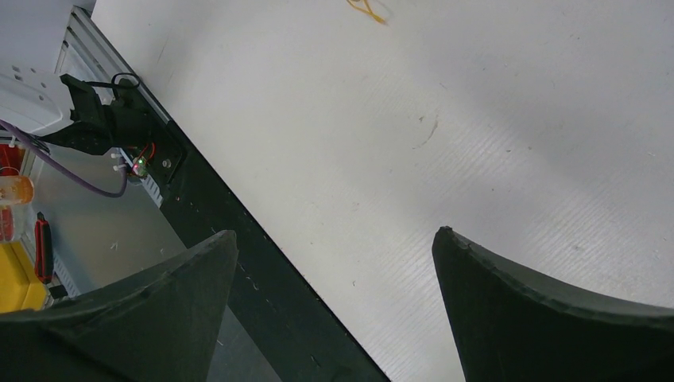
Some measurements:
is the point at 479,201 more distant from the lens than the point at 306,199
True or false?
False
How much distance separates the camera from the point at 68,243?
It's roughly 71 centimetres from the lens.
From this vantage point, how far off is the black rail at pixel 262,263?
45 centimetres, roughly.
Estimate the distance from the camera to the point at 134,185.
About 58 centimetres from the camera.
Which of the two, the point at 279,46 or the point at 417,192, is further from the camera?
The point at 279,46 is more distant.
What's the distance to the point at 515,302 from the camera position?
It's roughly 8 centimetres from the lens.
Give the 3D distance separating the point at 306,199 and the black rail at pixel 262,263.
~11 centimetres
